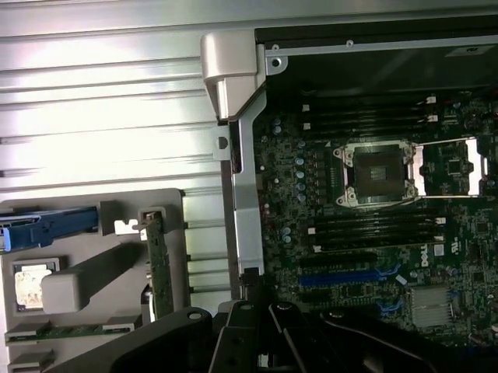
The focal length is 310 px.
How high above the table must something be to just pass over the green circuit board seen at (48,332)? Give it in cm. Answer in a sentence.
It reaches 3.5 cm.

